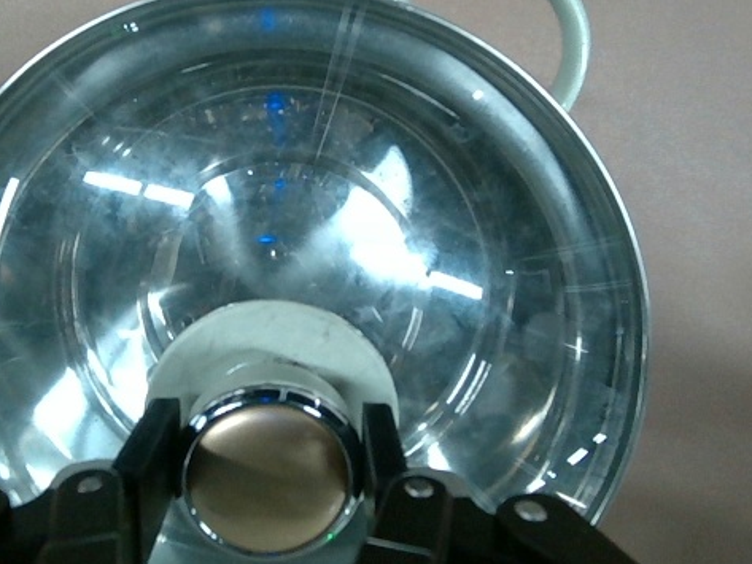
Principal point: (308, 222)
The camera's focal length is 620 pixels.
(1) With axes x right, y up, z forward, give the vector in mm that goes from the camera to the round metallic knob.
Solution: (-9, -57, 140)
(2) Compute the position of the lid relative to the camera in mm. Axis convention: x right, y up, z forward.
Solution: (3, 32, 253)
